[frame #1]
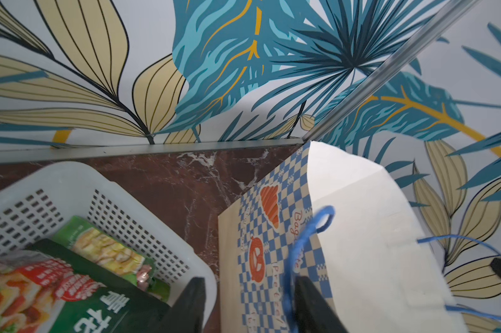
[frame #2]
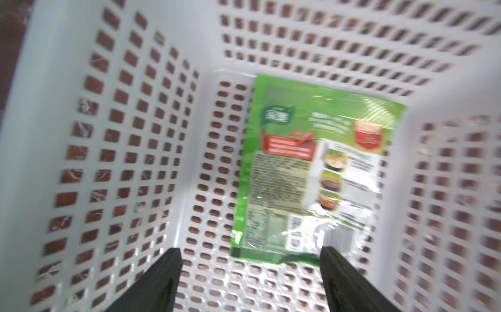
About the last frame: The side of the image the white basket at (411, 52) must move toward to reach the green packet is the left.
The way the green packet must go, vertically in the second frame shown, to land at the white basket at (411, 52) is up.
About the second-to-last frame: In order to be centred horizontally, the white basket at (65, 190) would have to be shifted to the right.
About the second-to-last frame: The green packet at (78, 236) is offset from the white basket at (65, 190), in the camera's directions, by 0.001 m to the right, 0.063 m down and 0.020 m forward.
